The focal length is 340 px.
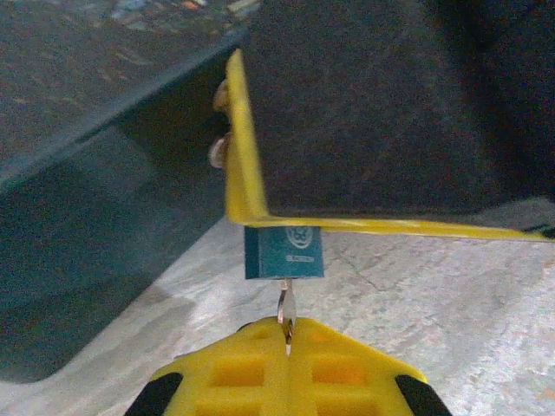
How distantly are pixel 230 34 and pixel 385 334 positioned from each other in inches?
4.07

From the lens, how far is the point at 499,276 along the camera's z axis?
0.442 feet

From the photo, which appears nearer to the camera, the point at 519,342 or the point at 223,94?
the point at 223,94

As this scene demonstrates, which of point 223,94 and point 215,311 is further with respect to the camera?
point 215,311

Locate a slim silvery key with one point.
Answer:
(286,305)

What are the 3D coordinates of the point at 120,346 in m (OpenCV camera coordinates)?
(-0.049, 0.042, 0.103)

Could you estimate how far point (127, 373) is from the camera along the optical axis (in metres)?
0.100

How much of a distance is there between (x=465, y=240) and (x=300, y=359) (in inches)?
4.12

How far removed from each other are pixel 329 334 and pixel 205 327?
0.049m

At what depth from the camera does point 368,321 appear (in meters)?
0.118

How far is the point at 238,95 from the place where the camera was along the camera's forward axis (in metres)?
0.060

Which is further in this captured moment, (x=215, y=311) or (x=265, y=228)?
(x=215, y=311)

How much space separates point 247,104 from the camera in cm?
5.9

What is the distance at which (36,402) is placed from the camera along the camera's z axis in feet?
0.307

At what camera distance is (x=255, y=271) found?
0.074 metres

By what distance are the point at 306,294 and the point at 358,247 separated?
2.9cm

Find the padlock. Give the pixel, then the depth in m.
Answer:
[284,251], 0.075 m

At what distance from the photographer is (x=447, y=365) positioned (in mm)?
115

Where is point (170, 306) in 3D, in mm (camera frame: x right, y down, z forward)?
(-37, 32, 111)
